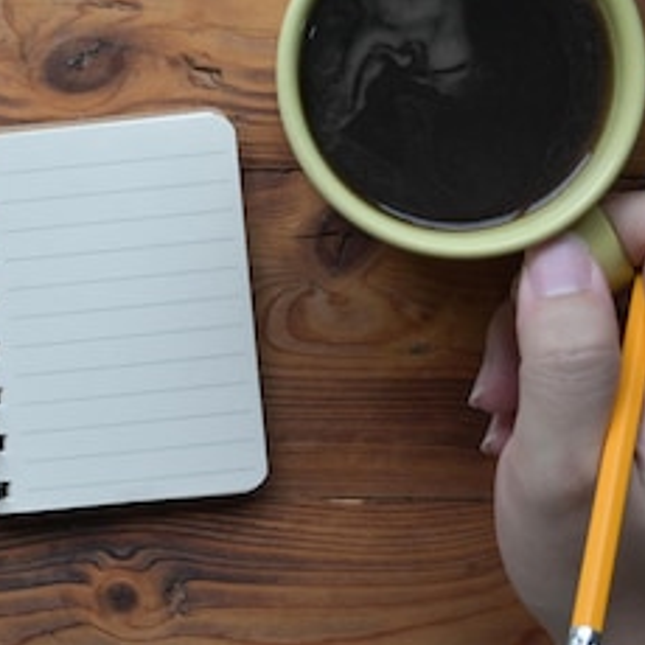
Distance from camera to the blank lined page located at 116,312: does it exceed 100 cm?
A: No B: Yes
Answer: A
Determine whether the green coffee mug located at 464,74 is located at a distance greater than 100 cm from the camera.
A: Yes B: No
Answer: B
Compute the depth of the yellow pencil located at 623,433 in camera coordinates.
A: 105.6 cm B: 183.1 cm C: 35.1 cm D: 60.9 cm
Answer: D
Compute the depth of the surface at 228,107 in camera coordinates.
A: 132.6 cm B: 257.5 cm C: 68.3 cm
Answer: C
Need depth of the surface at 116,35 from the camera.
A: 68.4 cm B: 237.9 cm C: 127.6 cm
Answer: A
Range to the surface at 63,161?
A: 40.3 cm B: 68.0 cm
Answer: B
